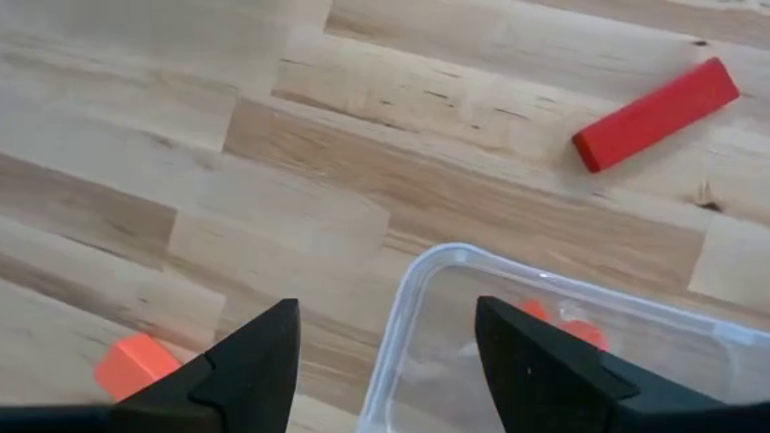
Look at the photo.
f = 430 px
### What gripper opening do I need for the longer red block at column 694, row 95? [cm]
It's about 2.3 cm across.

### distance from camera to the longer red block at column 694, row 95? [cm]
Estimated at 22.6 cm.

### Find the distance between the orange block at column 137, row 361 and the longer red block at column 694, row 95. [cm]
About 34.8 cm apart.

